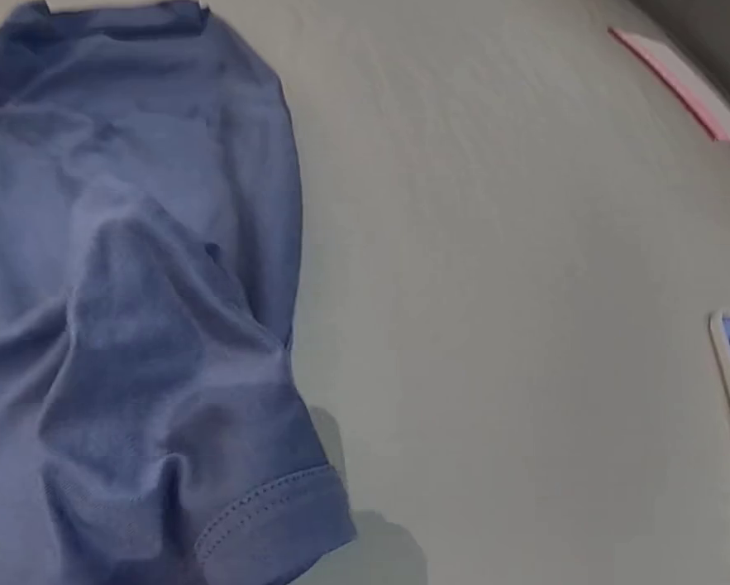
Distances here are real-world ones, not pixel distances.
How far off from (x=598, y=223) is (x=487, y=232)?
0.306ft

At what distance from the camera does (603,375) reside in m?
0.23

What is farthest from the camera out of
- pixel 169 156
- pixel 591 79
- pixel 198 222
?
pixel 591 79

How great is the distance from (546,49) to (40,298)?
1.595 feet

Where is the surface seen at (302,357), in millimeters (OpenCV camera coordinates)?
(-26, 27, 197)

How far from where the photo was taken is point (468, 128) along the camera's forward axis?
0.31 metres

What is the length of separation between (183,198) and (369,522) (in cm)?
18.2

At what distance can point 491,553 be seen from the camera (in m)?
0.17

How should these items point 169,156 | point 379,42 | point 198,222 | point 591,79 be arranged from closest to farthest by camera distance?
point 198,222 < point 169,156 < point 379,42 < point 591,79

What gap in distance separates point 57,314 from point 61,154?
11.5cm

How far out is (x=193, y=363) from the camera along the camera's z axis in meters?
0.18

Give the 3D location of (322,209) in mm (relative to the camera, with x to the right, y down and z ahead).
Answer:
(-20, -43, 243)

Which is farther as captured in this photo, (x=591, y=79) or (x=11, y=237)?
(x=591, y=79)

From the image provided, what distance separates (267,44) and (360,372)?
0.868 feet

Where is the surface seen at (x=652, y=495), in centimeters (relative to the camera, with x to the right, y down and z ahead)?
(15.4, 9.0, 20.3)

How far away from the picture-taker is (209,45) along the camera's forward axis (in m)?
0.30

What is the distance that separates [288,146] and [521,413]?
183 mm

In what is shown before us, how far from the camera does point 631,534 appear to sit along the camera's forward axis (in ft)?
0.63

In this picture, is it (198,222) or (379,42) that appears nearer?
(198,222)

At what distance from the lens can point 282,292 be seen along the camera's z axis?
0.21 metres

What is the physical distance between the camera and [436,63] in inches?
13.95

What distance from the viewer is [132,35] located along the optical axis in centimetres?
28.8
